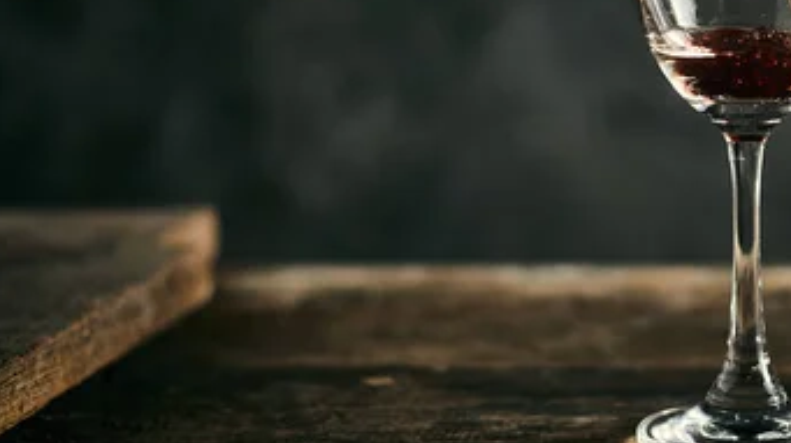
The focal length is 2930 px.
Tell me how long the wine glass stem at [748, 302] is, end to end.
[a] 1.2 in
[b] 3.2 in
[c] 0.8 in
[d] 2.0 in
b
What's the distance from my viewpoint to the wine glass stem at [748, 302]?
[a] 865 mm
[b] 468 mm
a
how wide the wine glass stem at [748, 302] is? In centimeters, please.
0.8 cm
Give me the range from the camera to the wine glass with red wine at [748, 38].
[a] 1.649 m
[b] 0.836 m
b
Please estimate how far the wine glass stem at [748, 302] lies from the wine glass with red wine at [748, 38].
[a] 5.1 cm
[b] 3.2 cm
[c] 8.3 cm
c
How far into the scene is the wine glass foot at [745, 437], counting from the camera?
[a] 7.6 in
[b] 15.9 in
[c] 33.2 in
c
